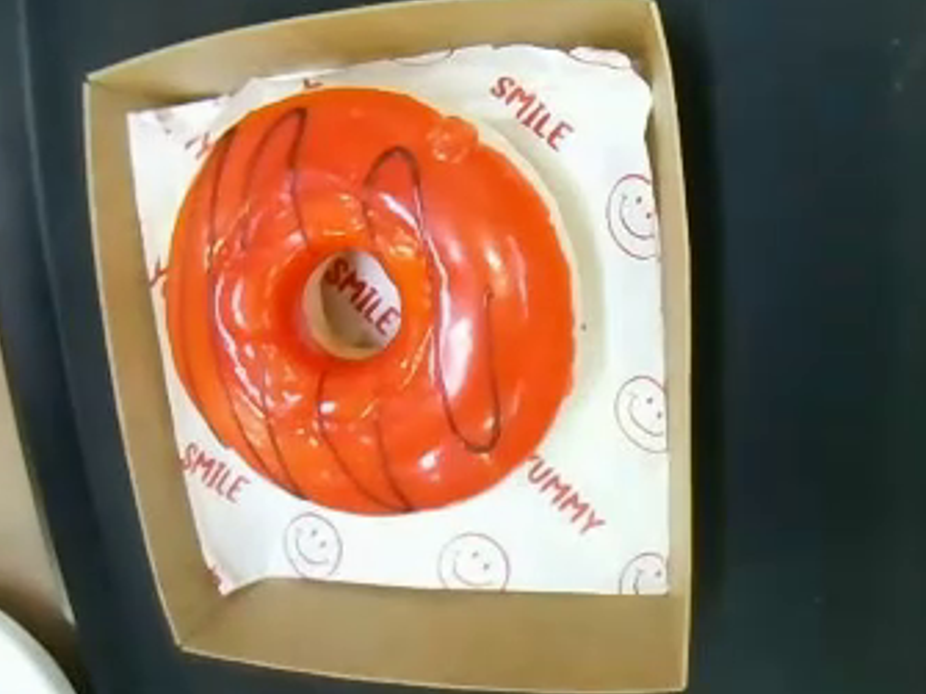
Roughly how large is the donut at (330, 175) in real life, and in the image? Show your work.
Physical span: about 9.2 cm
Edge pixels: (369, 89), (369, 512)
Span in pixels = 512 - 89 = 423 px
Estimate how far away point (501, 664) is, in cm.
24.0
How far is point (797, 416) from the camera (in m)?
0.226
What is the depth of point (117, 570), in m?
0.287
